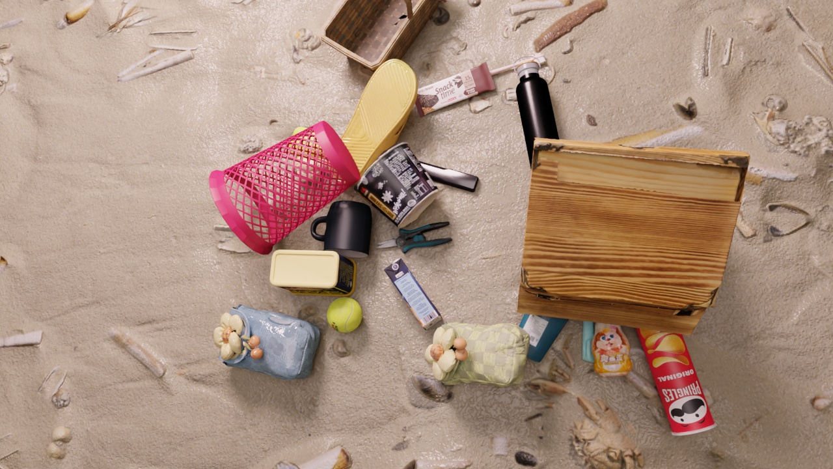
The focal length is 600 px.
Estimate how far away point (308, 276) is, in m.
1.077
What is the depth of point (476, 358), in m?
0.954
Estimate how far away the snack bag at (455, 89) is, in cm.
117.4
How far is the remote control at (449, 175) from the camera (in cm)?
115.3
